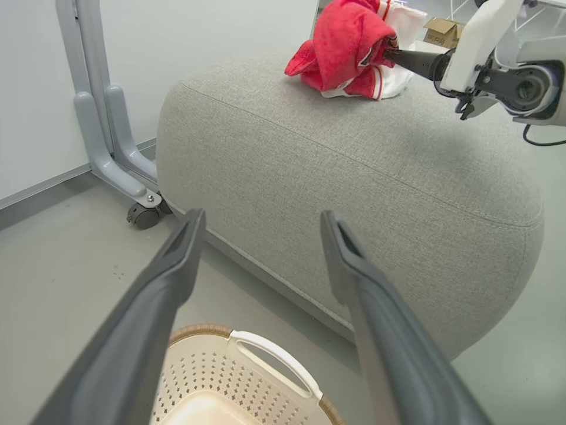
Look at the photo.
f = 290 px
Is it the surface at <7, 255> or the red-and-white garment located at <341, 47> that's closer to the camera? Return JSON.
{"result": "red-and-white garment located at <341, 47>"}
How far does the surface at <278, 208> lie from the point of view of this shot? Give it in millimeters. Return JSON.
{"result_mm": 380}
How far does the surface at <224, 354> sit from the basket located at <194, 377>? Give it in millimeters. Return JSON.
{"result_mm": 70}
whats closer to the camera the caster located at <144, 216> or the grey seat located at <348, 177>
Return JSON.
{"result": "grey seat"}
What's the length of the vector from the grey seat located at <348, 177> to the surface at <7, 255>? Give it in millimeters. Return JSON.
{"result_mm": 624}
